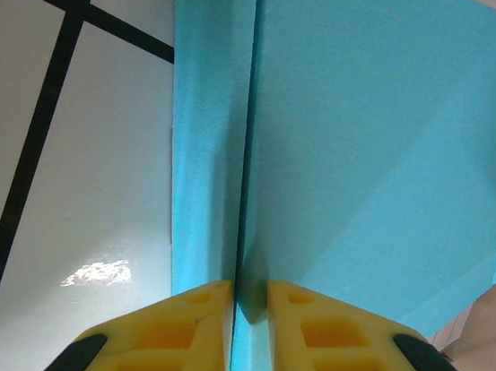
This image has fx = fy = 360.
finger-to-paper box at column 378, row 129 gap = 3.1 inches
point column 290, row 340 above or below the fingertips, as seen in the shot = below
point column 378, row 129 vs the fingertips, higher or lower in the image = higher
